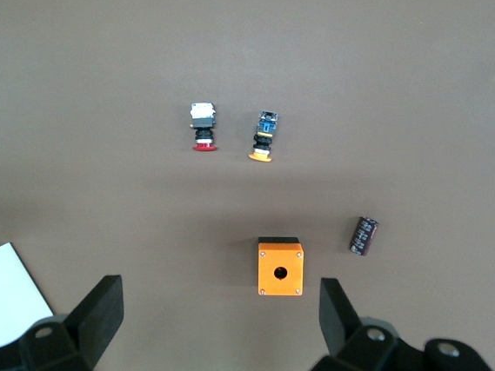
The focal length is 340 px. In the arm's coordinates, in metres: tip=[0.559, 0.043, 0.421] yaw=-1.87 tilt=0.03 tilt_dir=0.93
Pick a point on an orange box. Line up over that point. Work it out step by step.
Orange box: pixel (280, 254)
Spot straight below the gripper: (246, 172)
Error right in the picture ≈ 0.055 m
Error up in the picture ≈ -0.125 m
Picture right, in the arm's axes = (cos(yaw), sin(yaw)) = (cos(-1.87), sin(-1.87)) = (-0.295, -0.956)
Picture up, in the arm's axes = (-sin(yaw), cos(yaw)) = (0.956, -0.295)
Move = error right * picture right + error up * picture up = 0.055 * (-0.295, -0.956) + (-0.125) * (0.956, -0.295) = (-0.136, -0.016) m
Goal = tip + move = (0.559, 0.043) + (-0.136, -0.016) = (0.423, 0.027) m
Distance to move = sqrt((-0.136)^2 + (-0.016)^2) = 0.137 m
Lined up to begin with (within 0.02 m)? 0.137 >= 0.02, so no
